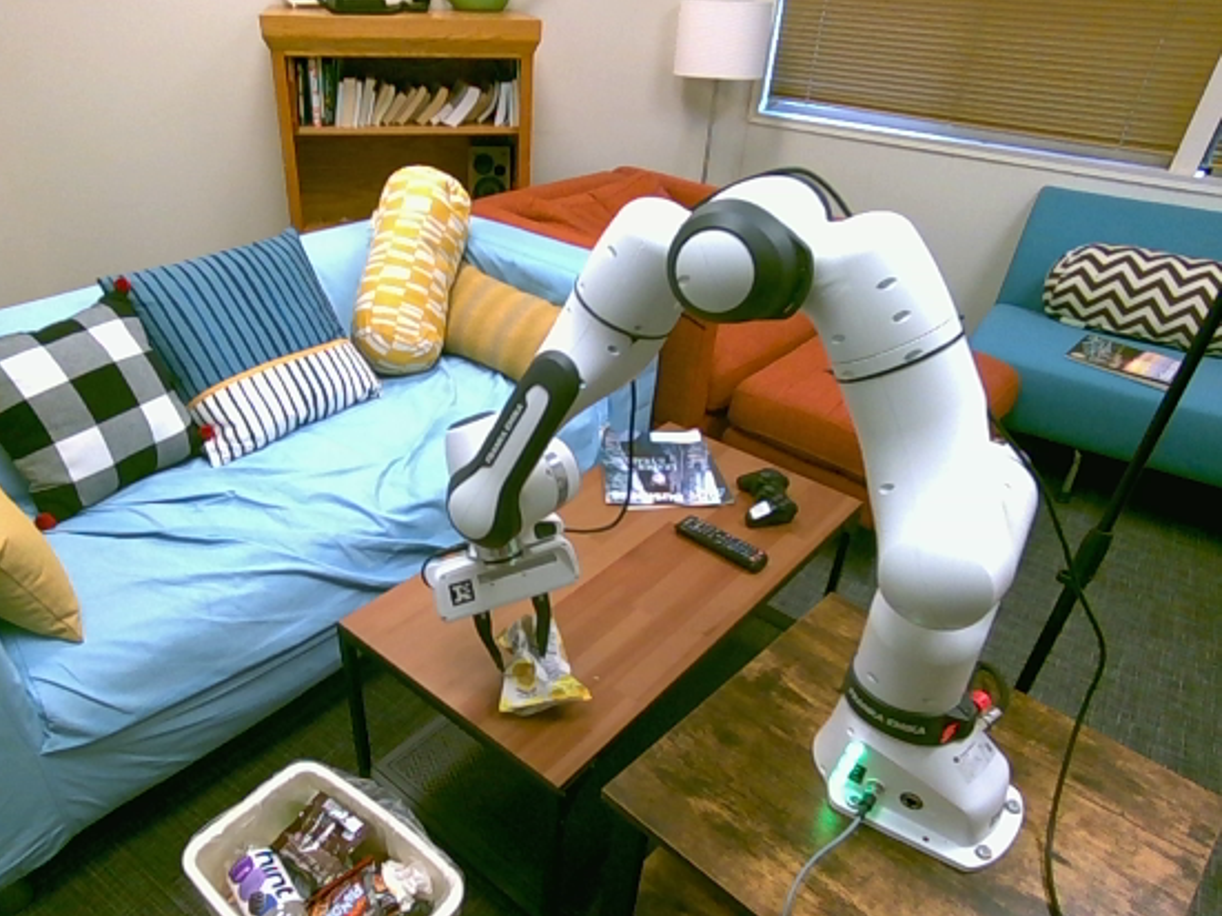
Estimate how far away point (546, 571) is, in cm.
117.5
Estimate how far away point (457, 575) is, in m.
1.140
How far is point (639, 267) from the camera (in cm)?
83.0
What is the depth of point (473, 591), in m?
1.152
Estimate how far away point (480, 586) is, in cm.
115.3
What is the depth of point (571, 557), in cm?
117.5
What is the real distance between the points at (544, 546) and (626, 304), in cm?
39.3
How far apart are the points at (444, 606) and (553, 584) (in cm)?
15.0
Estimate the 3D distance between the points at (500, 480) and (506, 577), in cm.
23.5
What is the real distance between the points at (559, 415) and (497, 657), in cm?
42.0
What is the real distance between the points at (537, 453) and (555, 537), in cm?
25.0
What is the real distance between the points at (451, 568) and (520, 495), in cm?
21.2
